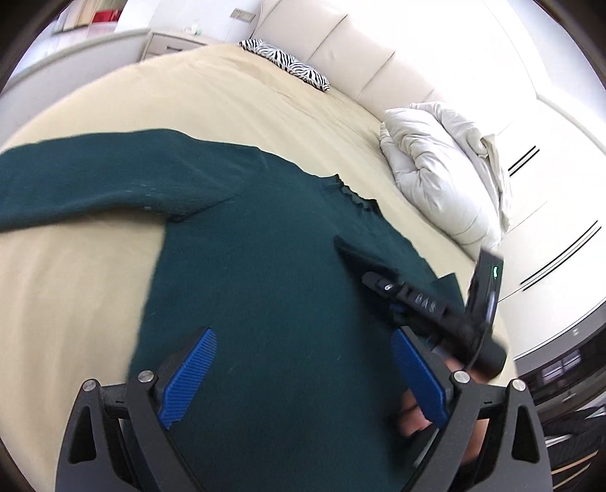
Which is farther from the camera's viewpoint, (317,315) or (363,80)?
(363,80)

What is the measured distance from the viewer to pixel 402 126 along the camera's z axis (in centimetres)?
68.8

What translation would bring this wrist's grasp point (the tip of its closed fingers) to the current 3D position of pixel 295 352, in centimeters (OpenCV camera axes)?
(-0.6, 3.9, 4.6)

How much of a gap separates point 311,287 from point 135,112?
0.338 m

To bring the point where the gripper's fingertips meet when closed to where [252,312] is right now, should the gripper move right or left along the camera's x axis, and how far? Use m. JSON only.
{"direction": "left", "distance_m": 0.039}

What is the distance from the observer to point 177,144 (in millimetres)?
213

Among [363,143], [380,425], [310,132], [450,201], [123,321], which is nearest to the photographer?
[123,321]

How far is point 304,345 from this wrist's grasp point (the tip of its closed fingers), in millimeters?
65

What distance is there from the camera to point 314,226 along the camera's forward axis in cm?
28.1

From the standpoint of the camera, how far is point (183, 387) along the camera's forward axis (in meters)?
0.072

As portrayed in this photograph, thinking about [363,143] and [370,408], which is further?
[363,143]

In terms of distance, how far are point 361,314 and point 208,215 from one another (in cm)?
18.8

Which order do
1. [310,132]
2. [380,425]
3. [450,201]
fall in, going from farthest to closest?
1. [450,201]
2. [310,132]
3. [380,425]

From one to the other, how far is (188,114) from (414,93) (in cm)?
185.6

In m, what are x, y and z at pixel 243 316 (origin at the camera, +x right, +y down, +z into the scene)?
(-0.045, 0.042, 0.167)

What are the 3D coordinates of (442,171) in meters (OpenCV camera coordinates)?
(0.409, -0.262, 0.551)

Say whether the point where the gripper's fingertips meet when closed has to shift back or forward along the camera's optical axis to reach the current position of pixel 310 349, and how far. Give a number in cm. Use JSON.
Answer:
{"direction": "forward", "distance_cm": 5.5}

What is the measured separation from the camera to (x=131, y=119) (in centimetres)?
19.8

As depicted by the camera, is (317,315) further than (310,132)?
No

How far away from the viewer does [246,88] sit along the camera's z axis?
1.476 ft

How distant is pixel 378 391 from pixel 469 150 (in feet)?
2.539

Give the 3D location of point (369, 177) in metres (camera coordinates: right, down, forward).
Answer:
(0.165, -0.208, 0.534)

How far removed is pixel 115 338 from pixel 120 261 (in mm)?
56

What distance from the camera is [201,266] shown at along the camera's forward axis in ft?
0.549

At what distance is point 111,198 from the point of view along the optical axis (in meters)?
0.132

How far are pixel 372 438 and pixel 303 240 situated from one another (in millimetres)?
220

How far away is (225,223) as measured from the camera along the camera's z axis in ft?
0.663
